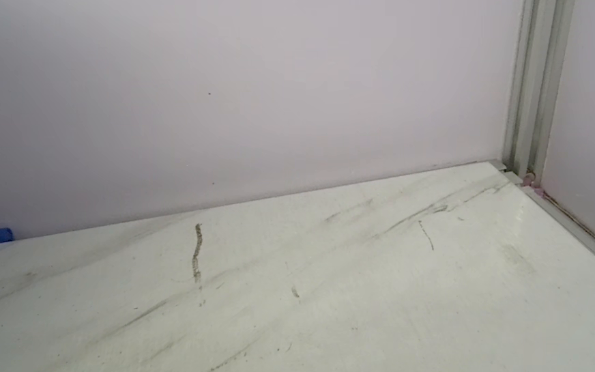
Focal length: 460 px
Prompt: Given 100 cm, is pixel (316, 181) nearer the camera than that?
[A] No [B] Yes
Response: [B] Yes

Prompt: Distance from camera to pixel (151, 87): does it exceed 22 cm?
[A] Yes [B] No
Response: [A] Yes

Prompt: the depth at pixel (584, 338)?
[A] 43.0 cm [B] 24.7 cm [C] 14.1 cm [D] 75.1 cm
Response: [B] 24.7 cm

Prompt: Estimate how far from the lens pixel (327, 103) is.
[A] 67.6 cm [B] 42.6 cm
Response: [B] 42.6 cm

